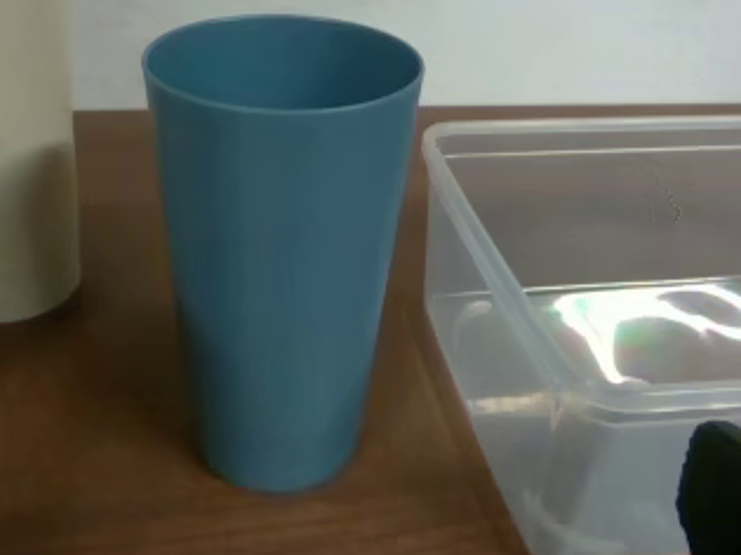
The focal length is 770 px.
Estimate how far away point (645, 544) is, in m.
0.266
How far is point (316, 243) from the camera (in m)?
0.232
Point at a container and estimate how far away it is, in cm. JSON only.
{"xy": [695, 269], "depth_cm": 42.5}
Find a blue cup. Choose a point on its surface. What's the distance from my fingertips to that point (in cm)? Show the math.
Where the fingertips would meet: pixel (316, 467), depth: about 9.5 cm
Blue cup: pixel (283, 90), depth: about 29.0 cm
Ahead = object depth - fingertip depth = 29.0 - 9.5 = 19.5 cm
Right of the fingertips: about -1.4 cm
Down from the fingertips: about -7.4 cm
Straight-line distance = sqrt(ahead^2 + right^2 + down^2) = sqrt(19.5^2 + (-1.4)^2 + (-7.4)^2) = 20.9 cm
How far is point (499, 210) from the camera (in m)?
0.386
